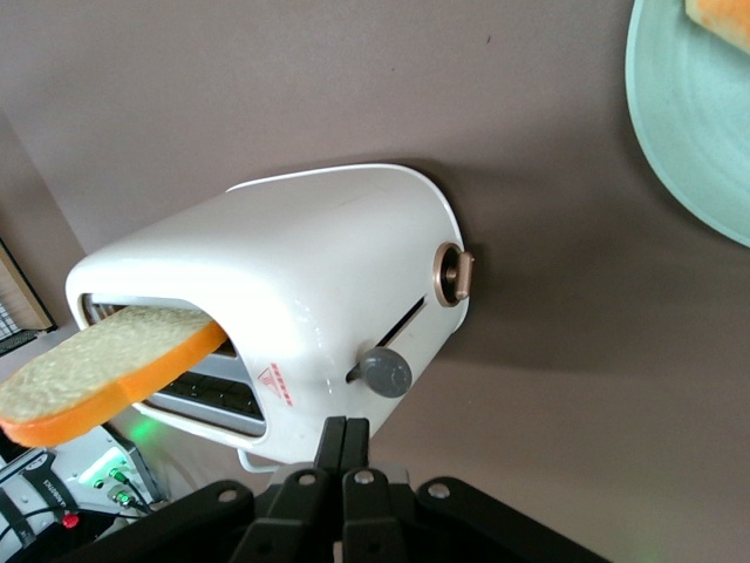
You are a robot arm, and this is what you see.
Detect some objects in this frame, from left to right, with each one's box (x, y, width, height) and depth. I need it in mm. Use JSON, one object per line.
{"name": "bread slice", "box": [0, 306, 227, 141], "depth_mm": 213}
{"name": "white toaster", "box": [67, 164, 405, 298], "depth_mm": 201}
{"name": "light green plate", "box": [626, 0, 124, 246], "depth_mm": 205}

